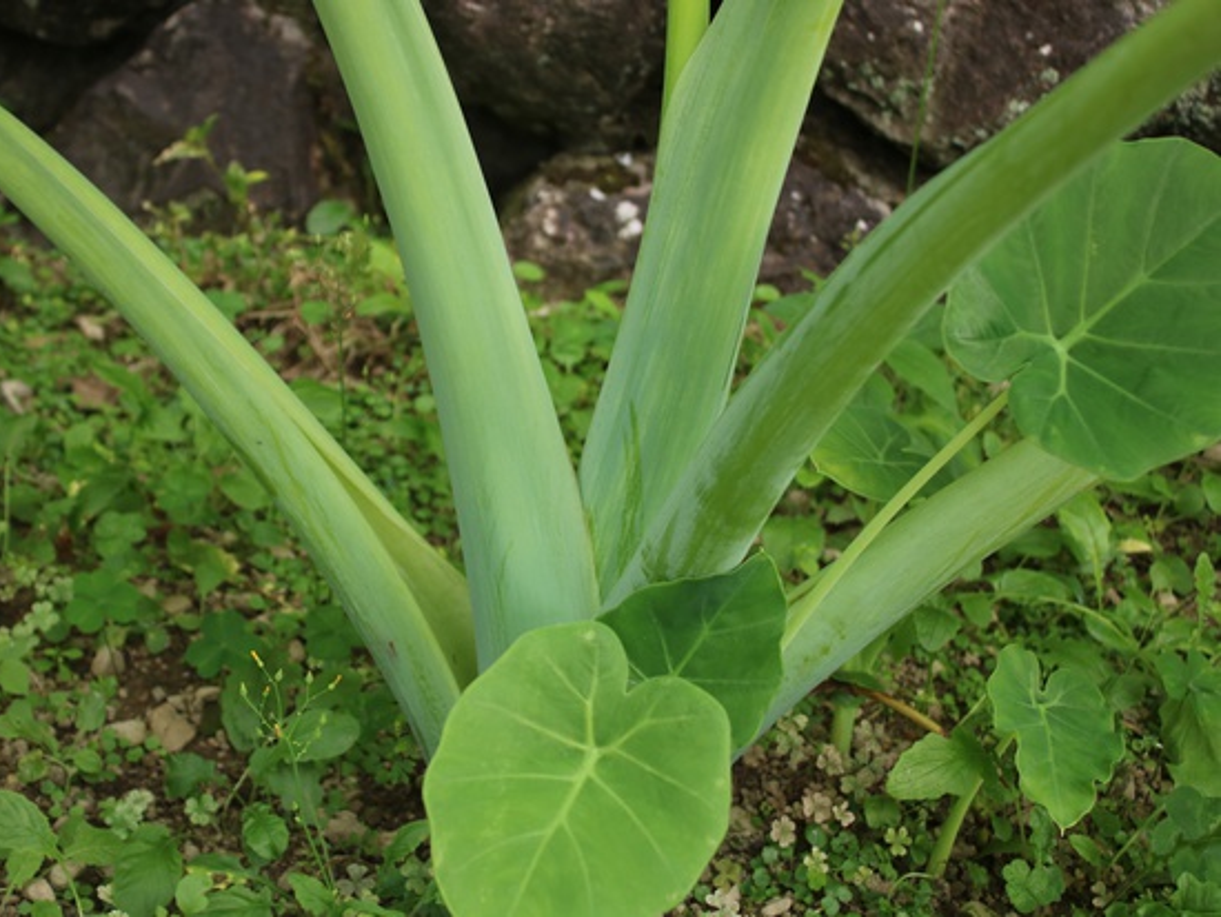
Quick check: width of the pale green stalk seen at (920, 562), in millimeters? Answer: 52 millimeters
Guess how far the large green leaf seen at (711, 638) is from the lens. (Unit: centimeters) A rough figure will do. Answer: 143 centimeters
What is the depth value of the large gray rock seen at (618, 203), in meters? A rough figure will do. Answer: 2.45 meters
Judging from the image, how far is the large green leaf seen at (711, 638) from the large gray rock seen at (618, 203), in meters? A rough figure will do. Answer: 1.09 meters
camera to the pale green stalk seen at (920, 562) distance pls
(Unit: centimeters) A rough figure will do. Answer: 154 centimeters
